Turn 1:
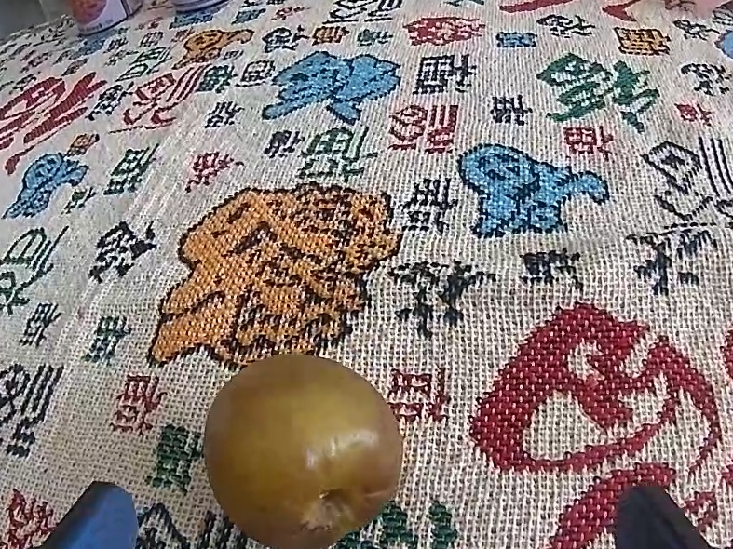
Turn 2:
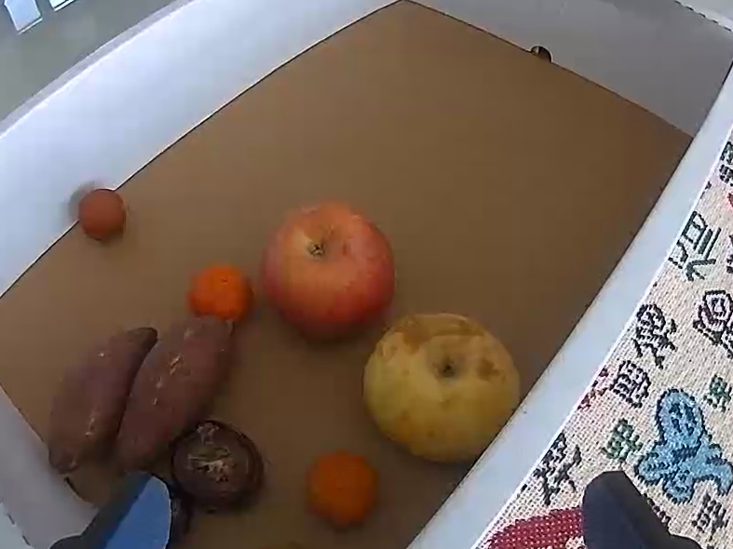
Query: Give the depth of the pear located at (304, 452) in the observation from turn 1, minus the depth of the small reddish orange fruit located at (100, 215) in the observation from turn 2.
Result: -0.185 metres
